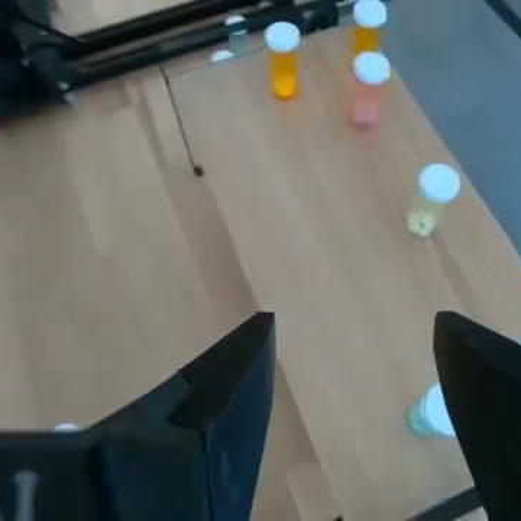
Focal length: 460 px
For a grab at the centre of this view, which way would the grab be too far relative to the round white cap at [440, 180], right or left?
Left
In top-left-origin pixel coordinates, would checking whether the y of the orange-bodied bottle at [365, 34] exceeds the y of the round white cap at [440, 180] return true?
No
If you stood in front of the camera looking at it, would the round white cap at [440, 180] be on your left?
Yes
